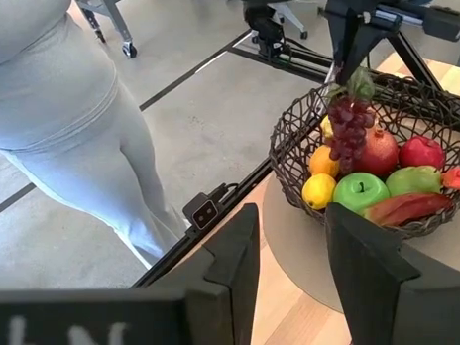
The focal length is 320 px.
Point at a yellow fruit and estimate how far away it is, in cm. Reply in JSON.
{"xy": [318, 187], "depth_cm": 48.6}
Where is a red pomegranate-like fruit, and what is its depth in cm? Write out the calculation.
Pixel: (421, 152)
Edges: (401, 151), (444, 153)
Size in pixels = sqrt((444 - 401)^2 + (153 - 151)^2) = 43 px
Actual size: about 6.3 cm
Depth = focal length * actual size / size in pixels = 320 * 6.3 / 43 = 46.9 cm
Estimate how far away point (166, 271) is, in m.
0.522
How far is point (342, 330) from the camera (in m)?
0.412
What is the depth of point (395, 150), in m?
0.489
